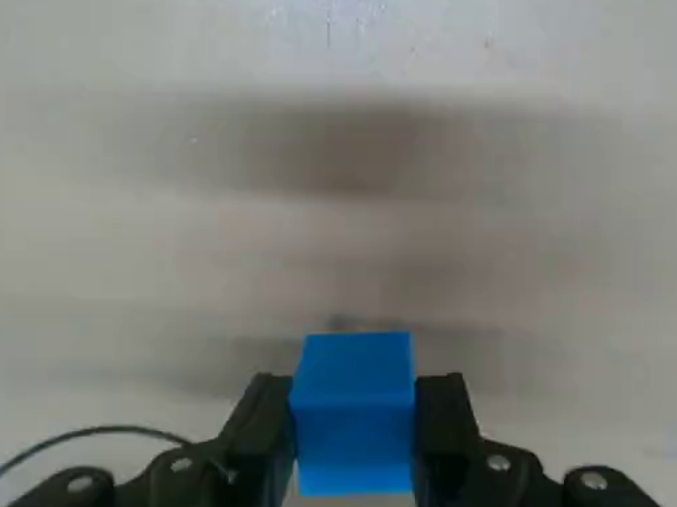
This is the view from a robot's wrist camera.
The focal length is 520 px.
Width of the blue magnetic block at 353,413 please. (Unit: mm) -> Approx. 29 mm.
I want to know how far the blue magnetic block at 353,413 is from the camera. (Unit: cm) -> Approx. 12.3 cm.
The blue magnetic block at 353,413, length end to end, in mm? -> Approx. 43 mm.
